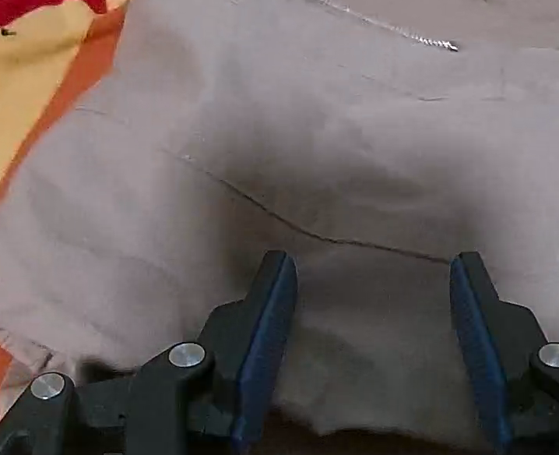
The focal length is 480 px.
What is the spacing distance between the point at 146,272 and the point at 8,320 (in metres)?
0.038

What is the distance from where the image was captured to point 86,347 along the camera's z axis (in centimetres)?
10.2

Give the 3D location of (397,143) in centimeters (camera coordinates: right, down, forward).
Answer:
(3.6, -2.5, 14.0)

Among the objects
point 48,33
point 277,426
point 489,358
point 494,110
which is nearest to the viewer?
point 489,358

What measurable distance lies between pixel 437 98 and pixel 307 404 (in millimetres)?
113

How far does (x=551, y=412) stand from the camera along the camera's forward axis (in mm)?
65

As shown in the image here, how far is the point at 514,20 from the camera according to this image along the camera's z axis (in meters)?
0.205

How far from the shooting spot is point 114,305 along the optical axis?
10.9cm

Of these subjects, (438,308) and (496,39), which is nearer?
(438,308)

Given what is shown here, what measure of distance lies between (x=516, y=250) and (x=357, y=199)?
0.160 feet

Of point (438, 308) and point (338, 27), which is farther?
point (338, 27)

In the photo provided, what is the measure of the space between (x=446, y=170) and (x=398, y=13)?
0.105m

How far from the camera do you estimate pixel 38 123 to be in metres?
0.176

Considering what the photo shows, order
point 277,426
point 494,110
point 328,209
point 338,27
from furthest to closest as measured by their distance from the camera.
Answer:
point 338,27, point 494,110, point 328,209, point 277,426

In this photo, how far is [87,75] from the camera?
0.197 m

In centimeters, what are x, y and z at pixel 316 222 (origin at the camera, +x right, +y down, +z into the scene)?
(1.0, -0.1, 13.1)

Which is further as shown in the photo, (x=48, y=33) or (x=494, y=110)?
(x=48, y=33)

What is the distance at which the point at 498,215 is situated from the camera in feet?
0.430

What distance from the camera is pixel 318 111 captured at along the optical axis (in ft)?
0.476

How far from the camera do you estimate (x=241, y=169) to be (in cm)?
13.2

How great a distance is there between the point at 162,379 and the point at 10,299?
0.049m

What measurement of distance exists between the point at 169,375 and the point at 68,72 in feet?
0.547

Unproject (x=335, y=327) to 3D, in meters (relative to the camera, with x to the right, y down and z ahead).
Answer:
(0.013, 0.025, 0.117)
